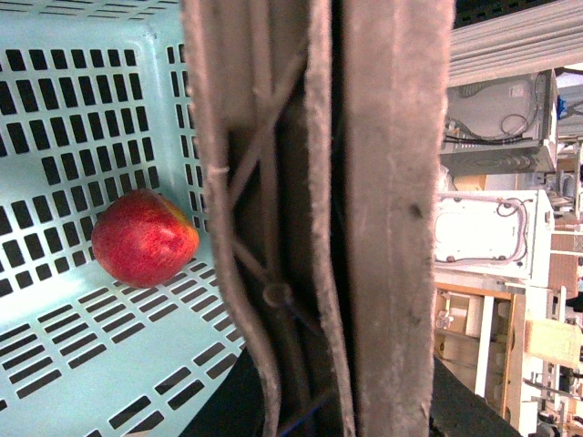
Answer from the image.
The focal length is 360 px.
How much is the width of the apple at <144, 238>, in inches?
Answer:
3
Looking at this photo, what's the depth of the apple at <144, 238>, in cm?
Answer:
26
